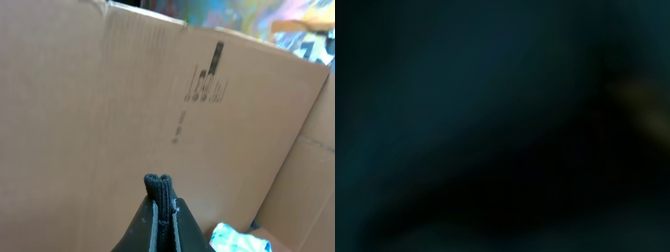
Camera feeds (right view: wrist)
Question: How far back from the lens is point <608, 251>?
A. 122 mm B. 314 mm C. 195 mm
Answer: B

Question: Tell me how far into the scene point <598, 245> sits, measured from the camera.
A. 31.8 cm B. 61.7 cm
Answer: A

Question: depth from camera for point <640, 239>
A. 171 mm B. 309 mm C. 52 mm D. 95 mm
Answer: B

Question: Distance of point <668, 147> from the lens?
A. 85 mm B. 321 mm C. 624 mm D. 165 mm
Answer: B

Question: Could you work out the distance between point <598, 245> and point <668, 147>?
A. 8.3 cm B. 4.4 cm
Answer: A

